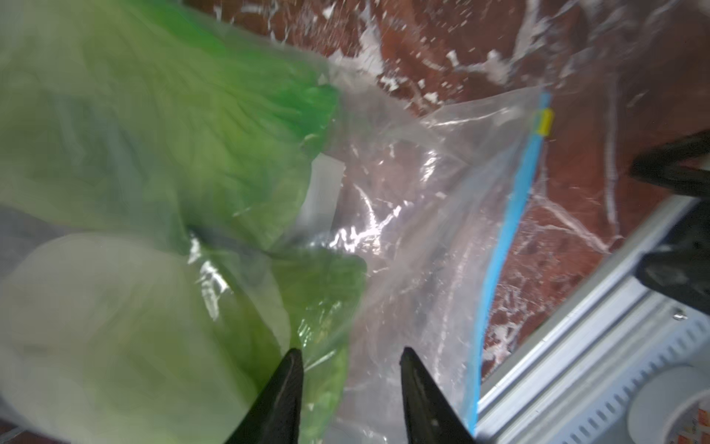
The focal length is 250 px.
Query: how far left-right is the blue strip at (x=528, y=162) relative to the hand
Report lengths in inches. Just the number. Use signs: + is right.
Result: 5.4
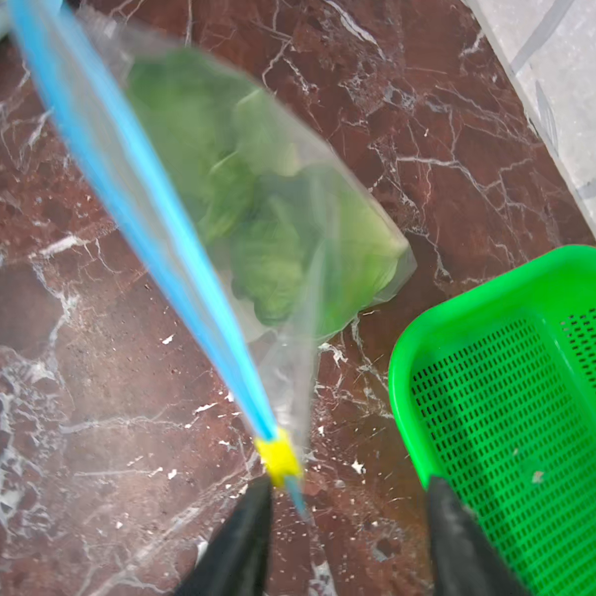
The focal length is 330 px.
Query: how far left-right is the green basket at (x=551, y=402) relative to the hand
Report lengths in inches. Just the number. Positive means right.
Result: 9.0
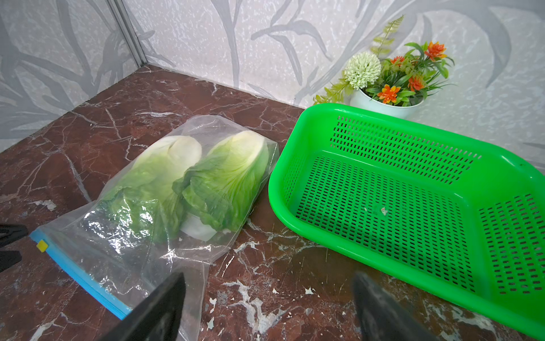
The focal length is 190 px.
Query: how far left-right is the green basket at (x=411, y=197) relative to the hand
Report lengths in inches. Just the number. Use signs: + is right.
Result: 11.0
